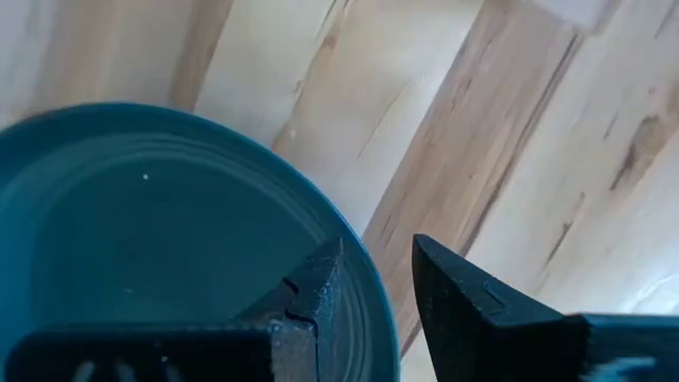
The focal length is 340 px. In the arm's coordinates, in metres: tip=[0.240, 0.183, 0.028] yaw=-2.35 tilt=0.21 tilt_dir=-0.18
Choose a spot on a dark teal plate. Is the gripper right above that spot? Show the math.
Dark teal plate: pixel (139, 222)
Spot straight below the gripper: (381, 215)
Offset right in the image ≈ -0.110 m
Offset up in the image ≈ -0.005 m
Image right, in the arm's axes = (cos(yaw), sin(yaw)) = (cos(-2.35), sin(-2.35)) = (-0.703, -0.711)
Image up, in the arm's axes = (-sin(yaw), cos(yaw)) = (0.711, -0.703)
Move = offset right × image right + offset up × image up = -0.110 × (-0.703, -0.711) + (-0.005) × (0.711, -0.703) = (0.074, 0.082) m
Target = tip + move = (0.240, 0.183) + (0.074, 0.082) = (0.314, 0.265) m
Distance to move = √(0.074² + 0.082²) = 0.110 m
Lined up (within 0.02 m)? 0.110 ≥ 0.02, so no
